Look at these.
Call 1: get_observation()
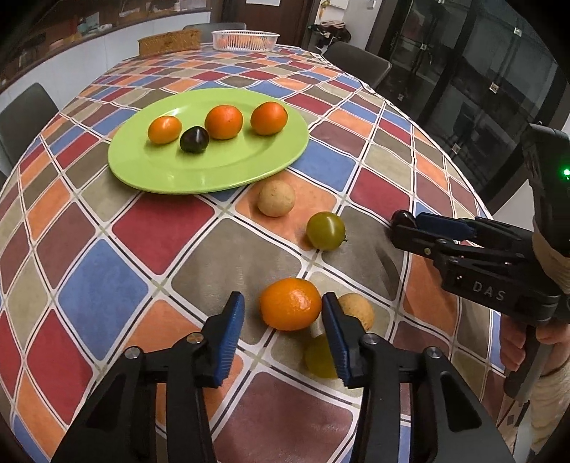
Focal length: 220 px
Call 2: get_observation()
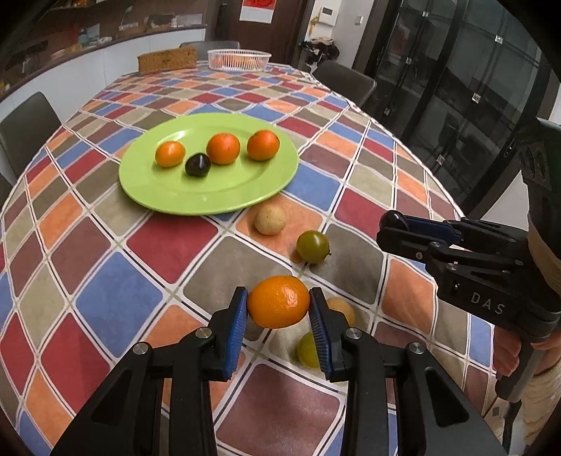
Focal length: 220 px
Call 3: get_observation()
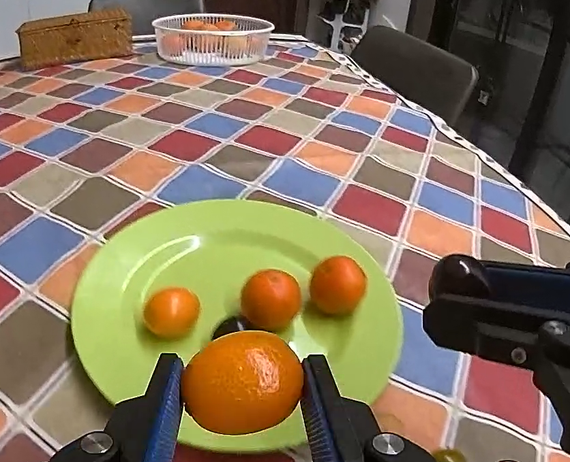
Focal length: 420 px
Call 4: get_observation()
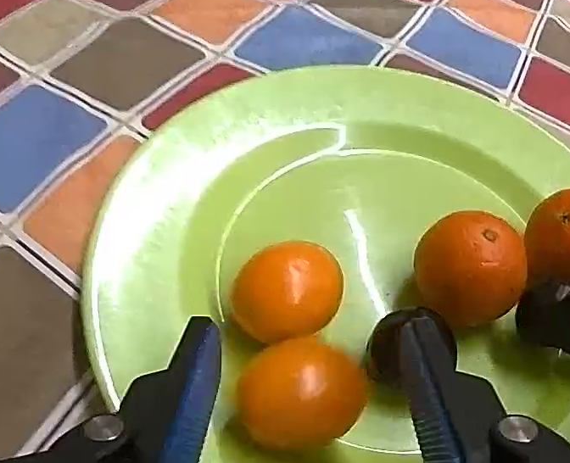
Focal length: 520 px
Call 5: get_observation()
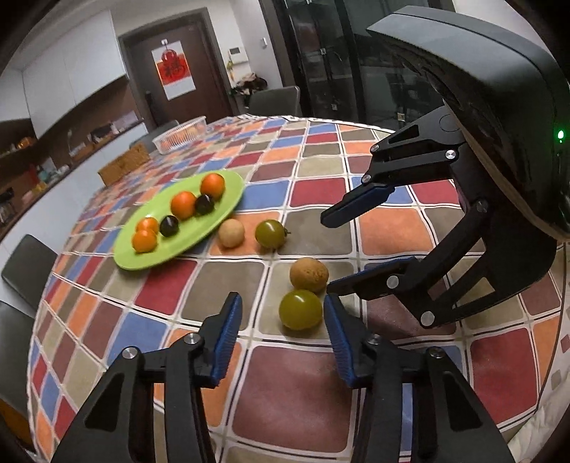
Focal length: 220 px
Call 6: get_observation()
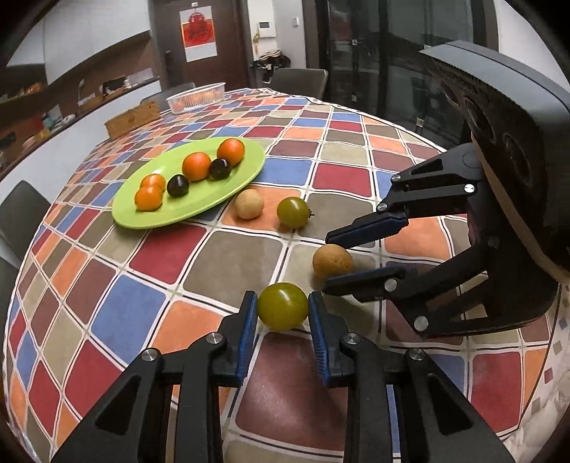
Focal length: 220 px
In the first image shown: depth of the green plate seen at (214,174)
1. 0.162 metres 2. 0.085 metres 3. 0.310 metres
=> 1
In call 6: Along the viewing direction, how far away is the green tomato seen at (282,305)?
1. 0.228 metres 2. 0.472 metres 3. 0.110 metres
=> 3
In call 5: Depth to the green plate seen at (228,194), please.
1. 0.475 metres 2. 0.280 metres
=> 2
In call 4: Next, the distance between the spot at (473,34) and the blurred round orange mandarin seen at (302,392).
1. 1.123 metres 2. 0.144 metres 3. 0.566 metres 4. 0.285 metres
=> 4
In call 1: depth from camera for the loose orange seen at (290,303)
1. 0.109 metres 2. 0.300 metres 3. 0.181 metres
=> 1
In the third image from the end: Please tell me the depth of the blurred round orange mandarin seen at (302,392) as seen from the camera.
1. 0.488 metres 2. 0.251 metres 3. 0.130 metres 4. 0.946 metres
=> 3
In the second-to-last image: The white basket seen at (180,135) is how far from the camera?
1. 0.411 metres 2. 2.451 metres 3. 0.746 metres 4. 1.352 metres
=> 3
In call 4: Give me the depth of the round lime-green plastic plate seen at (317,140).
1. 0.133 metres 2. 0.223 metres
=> 2
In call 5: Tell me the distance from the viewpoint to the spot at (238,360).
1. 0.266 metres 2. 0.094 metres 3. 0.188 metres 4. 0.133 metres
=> 4
